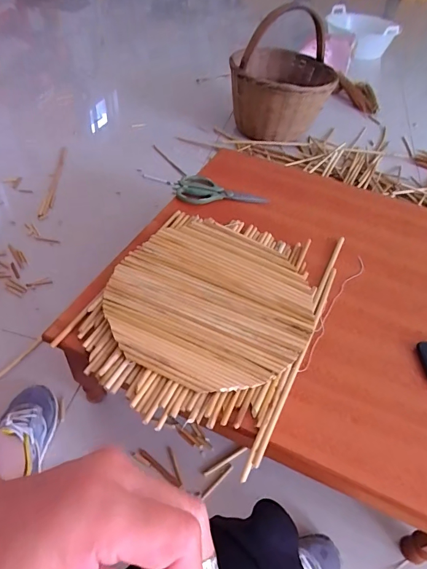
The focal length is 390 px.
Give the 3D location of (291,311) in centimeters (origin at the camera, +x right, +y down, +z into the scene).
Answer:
(13.2, 4.5, 65.4)

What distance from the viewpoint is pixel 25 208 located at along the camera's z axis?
1.25m

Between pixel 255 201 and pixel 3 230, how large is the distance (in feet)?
2.52

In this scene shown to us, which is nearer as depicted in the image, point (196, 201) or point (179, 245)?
point (179, 245)

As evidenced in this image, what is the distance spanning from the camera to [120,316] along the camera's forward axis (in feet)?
2.02

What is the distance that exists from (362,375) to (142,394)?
13.43 inches

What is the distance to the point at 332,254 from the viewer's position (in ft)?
2.57

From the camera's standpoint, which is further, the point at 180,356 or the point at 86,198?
the point at 86,198

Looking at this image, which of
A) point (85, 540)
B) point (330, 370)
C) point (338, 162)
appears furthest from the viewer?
point (338, 162)

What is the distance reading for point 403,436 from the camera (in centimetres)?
54.6

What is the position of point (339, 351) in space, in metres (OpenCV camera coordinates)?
(0.205, 0.109, 0.627)

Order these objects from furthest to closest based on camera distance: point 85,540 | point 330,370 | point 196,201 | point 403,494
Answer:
point 196,201
point 330,370
point 403,494
point 85,540

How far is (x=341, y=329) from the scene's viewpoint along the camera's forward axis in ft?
2.15

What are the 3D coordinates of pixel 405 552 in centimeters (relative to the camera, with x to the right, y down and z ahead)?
(31.4, 44.0, 62.5)

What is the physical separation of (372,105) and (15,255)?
1767mm

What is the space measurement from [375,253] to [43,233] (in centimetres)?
90.4

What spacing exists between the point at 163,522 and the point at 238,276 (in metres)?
0.56

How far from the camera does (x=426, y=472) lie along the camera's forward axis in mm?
507

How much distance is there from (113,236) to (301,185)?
1.915 ft

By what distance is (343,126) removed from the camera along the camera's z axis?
5.983 feet

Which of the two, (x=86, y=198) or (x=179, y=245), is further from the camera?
(x=86, y=198)

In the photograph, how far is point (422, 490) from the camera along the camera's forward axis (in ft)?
1.61

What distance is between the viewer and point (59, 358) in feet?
2.77
